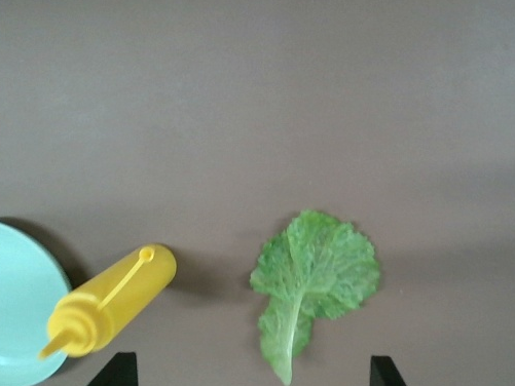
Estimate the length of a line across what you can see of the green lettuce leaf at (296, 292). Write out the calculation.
Physical size ≈ 13.8 cm
Endpoints: (261, 331), (354, 231)
Size in the image = sqrt((354 - 261)^2 + (331 - 231)^2) = 137 px
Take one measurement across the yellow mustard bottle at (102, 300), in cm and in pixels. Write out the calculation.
Physical size ≈ 4.6 cm
Endpoints: (88, 281), (122, 329)
Size in the image = sqrt((122 - 88)^2 + (329 - 281)^2) = 59 px
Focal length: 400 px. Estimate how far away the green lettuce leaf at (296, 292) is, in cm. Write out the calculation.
Depth = focal length * physical size / size in the image = 400 * 13.8 / 137 = 40.3 cm
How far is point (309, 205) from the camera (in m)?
0.395
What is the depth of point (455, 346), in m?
0.414
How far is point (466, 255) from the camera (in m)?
0.392
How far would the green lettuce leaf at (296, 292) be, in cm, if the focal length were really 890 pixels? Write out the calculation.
Depth = focal length * physical size / size in the image = 890 * 13.8 / 137 = 89.6 cm
